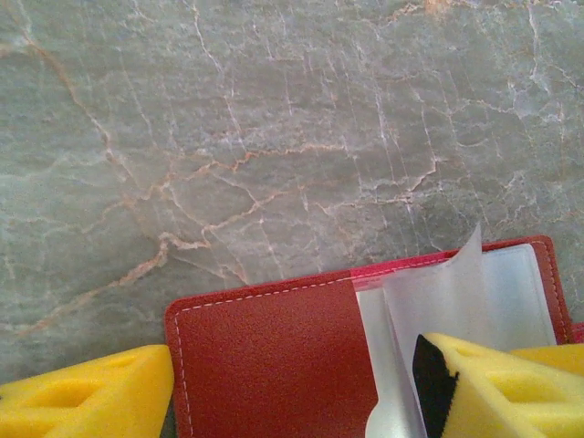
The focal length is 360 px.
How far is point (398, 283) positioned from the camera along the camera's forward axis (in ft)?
0.412

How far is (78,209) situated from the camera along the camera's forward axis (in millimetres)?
96

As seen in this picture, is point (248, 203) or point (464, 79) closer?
point (248, 203)

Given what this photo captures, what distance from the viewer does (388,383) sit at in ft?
0.387

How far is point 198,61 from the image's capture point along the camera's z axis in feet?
0.372

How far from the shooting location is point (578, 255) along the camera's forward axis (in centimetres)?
16.7

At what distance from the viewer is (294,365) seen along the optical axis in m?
0.108

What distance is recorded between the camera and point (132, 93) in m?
0.105

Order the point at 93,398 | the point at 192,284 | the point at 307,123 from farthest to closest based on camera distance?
the point at 307,123 → the point at 192,284 → the point at 93,398

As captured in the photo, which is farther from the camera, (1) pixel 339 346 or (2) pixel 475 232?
(2) pixel 475 232

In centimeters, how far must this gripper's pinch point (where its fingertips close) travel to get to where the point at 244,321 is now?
1.9

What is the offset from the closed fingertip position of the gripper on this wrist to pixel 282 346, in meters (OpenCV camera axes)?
(-0.003, 0.003, 0.014)

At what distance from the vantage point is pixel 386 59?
0.141m

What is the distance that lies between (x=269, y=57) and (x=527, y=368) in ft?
0.372

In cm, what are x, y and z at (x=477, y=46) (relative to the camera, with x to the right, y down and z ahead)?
(8.6, -7.9, 16.2)

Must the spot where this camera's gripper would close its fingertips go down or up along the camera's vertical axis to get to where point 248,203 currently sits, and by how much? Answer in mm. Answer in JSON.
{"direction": "up", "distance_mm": 40}

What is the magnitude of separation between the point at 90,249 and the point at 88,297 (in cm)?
1.3

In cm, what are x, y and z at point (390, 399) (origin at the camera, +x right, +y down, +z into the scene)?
(3.4, 5.9, 11.7)

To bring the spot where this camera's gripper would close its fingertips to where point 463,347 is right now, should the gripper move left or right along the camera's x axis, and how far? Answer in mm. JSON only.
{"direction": "right", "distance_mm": 39}

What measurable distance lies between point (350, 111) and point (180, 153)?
0.209 feet

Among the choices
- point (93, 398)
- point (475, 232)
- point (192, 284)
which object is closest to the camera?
point (93, 398)

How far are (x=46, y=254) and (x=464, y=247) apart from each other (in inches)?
5.55

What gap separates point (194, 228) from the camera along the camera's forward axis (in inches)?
4.18

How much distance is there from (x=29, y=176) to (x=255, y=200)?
0.200 ft

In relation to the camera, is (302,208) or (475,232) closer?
(302,208)

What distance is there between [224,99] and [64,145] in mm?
48

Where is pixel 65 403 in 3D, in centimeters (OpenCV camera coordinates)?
(-4.5, 3.7, 7.2)
